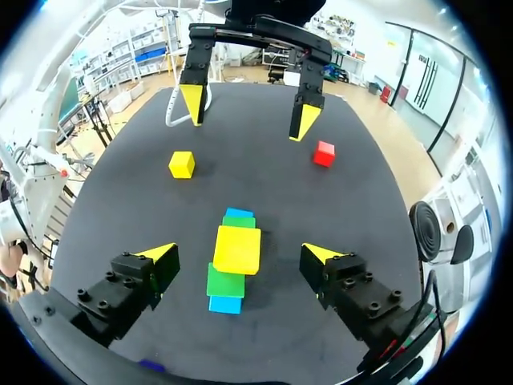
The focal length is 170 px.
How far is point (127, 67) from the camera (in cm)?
285.6
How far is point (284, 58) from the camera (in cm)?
259.9
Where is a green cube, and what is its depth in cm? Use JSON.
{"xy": [221, 284], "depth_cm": 11.8}
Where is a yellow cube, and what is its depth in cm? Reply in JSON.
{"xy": [182, 164], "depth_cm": 23.3}
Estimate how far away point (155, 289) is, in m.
0.07
